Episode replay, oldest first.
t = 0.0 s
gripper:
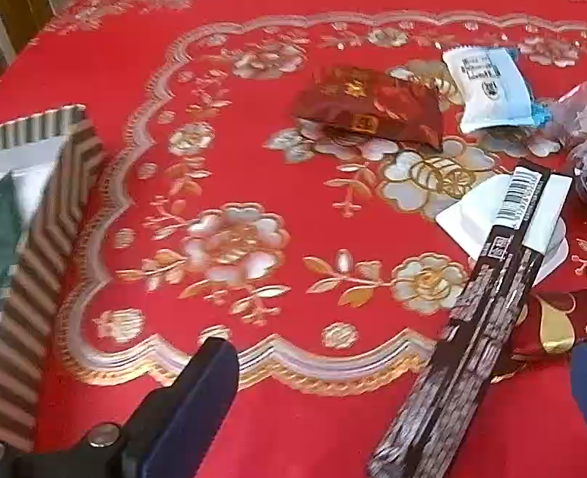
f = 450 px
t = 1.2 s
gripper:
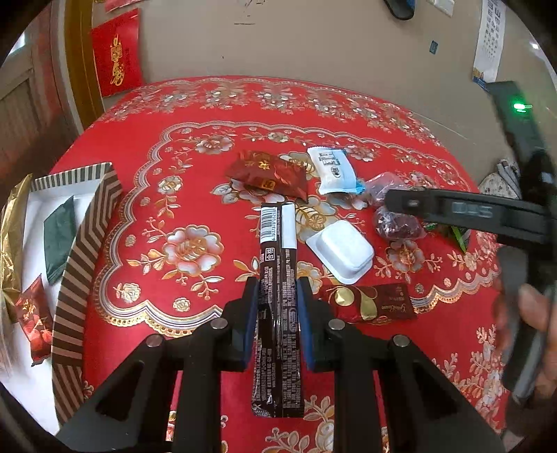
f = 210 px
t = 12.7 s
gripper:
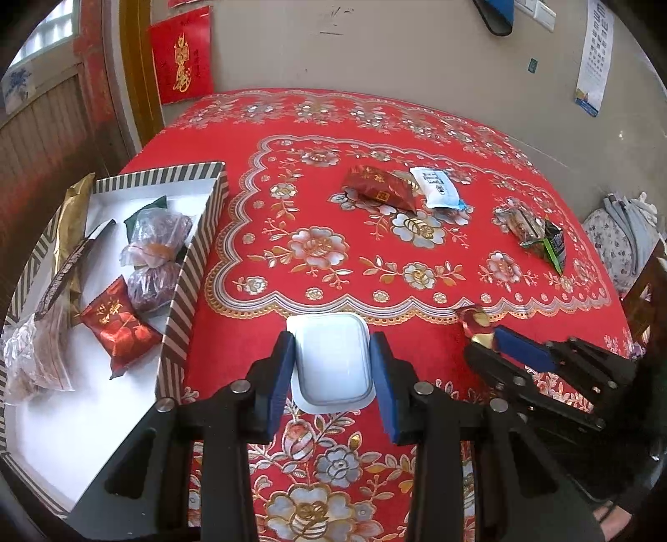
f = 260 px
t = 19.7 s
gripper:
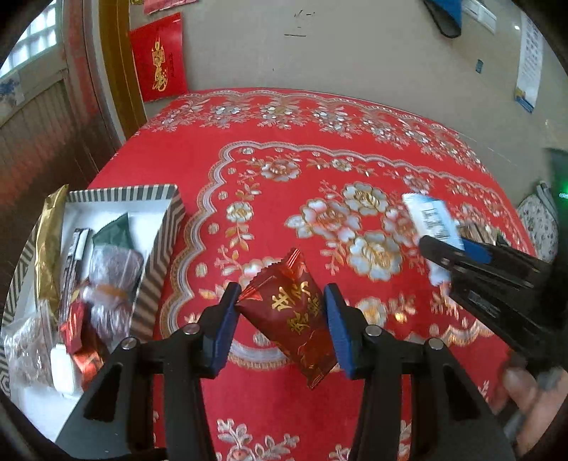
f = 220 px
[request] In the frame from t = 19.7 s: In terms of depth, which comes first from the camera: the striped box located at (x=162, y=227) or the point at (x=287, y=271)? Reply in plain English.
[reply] Should be the point at (x=287, y=271).
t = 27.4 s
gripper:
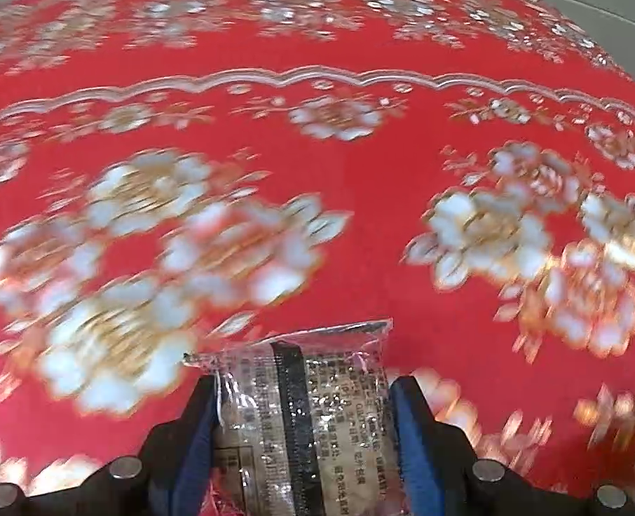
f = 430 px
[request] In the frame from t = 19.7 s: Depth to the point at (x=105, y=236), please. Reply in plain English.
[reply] I'd say 17.0 cm.
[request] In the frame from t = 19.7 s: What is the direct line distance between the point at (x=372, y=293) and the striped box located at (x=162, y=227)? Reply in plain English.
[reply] 18.2 cm
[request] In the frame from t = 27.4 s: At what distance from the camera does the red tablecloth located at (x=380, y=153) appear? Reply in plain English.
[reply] Its depth is about 21.0 cm.
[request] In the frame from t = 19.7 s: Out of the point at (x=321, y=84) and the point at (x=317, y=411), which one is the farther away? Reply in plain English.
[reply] The point at (x=321, y=84) is further.
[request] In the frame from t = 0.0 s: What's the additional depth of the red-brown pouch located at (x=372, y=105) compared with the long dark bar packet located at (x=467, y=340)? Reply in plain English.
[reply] 7.4 cm more distance.
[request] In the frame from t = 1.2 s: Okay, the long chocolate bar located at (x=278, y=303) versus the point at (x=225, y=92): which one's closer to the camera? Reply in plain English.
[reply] The long chocolate bar located at (x=278, y=303) is nearer the lens.
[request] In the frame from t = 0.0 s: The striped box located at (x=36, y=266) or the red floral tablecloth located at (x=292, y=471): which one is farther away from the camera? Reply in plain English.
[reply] The striped box is the farther one.
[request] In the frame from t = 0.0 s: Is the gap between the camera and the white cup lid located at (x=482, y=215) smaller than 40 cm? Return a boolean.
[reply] true
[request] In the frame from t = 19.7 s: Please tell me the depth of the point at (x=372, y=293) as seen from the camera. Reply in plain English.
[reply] I'd say 17.0 cm.
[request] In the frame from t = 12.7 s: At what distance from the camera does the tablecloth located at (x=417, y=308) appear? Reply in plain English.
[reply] The tablecloth located at (x=417, y=308) sits about 18.6 cm away.
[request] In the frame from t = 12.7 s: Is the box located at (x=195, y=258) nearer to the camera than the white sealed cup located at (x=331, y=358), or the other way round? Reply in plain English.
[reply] The white sealed cup sits closer.
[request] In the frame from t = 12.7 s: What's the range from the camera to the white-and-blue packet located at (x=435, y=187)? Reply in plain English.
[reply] That's 25.2 cm.
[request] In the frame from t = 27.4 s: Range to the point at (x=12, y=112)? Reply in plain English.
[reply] Its depth is about 22.4 cm.
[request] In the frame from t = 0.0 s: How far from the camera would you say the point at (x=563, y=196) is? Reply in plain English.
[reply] Approximately 15.5 cm.
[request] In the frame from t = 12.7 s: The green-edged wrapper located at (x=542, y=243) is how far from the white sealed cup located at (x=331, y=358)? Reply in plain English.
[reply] I'd say 29.9 cm.
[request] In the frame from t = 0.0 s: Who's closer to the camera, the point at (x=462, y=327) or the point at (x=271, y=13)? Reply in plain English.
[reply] Closer: the point at (x=462, y=327)
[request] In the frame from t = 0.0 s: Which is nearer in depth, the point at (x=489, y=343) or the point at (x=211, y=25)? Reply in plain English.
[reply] The point at (x=489, y=343) is the nearer one.
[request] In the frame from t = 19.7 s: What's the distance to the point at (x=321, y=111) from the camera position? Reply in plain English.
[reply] 39.0 cm from the camera.
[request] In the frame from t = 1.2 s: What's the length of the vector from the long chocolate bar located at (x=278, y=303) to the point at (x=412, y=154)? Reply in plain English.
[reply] Around 37.0 cm.
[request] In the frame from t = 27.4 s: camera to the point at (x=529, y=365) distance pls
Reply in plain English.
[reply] Somewhere near 14.7 cm.
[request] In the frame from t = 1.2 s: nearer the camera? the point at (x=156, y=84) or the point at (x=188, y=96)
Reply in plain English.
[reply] Looks like the point at (x=188, y=96).
